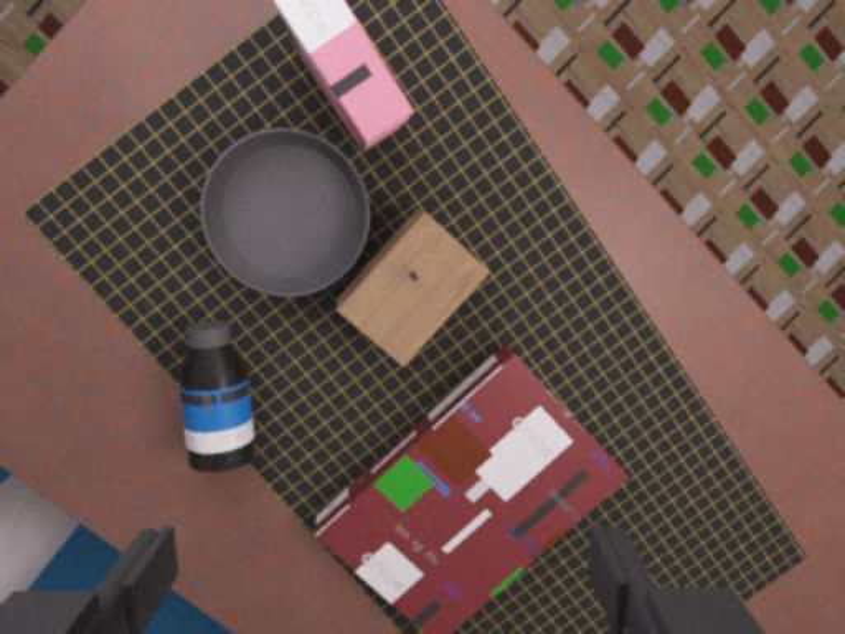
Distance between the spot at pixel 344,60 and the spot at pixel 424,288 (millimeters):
162 millimeters
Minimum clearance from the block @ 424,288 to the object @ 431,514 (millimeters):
57 millimeters
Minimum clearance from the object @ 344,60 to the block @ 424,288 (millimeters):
56 millimeters
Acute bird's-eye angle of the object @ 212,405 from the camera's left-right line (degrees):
88 degrees
